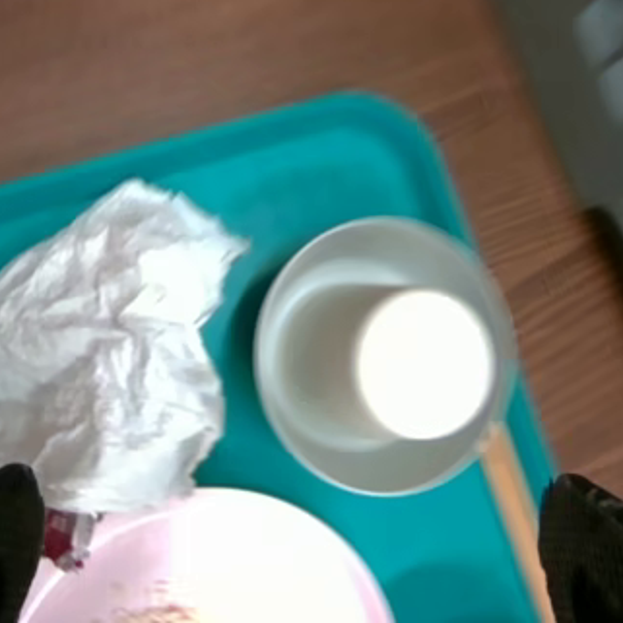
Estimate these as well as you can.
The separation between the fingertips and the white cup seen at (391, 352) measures 0.142 meters.
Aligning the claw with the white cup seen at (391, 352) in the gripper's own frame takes 0.036 meters right and 0.055 meters down.
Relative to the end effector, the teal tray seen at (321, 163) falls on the right.
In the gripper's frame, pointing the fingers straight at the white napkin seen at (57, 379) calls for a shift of 0.094 meters left and 0.075 meters down.
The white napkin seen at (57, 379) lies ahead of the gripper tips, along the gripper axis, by 0.136 meters.
